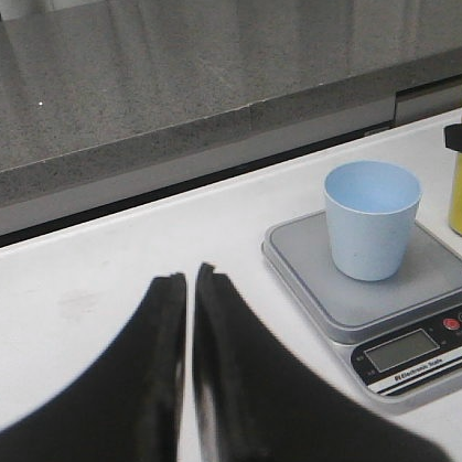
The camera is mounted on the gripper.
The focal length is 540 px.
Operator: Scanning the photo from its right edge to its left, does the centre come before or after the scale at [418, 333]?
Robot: After
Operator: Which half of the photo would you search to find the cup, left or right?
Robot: Right
